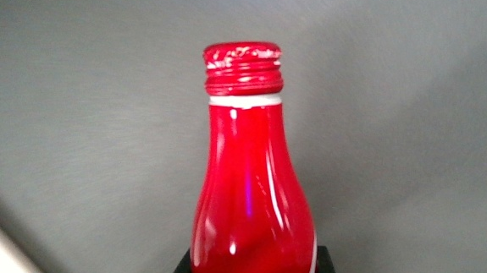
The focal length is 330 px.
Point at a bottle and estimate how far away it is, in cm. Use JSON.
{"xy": [252, 250], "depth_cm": 11.7}
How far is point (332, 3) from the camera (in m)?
0.17
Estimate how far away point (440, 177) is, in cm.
19.4
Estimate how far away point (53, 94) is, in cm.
18.3
